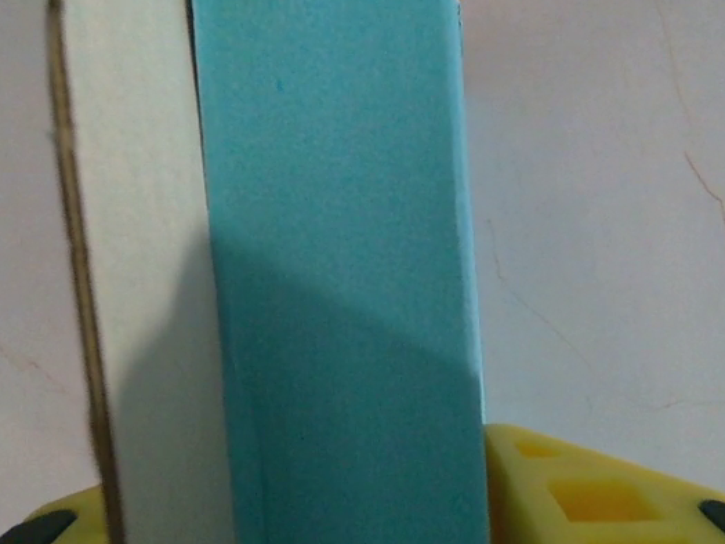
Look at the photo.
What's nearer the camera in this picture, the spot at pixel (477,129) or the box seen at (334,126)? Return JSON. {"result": "box seen at (334,126)"}
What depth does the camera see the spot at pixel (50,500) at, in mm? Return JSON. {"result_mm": 243}
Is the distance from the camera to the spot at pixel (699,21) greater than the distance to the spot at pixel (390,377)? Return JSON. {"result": true}
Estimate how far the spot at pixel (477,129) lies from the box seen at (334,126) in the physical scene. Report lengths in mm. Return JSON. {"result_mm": 127}
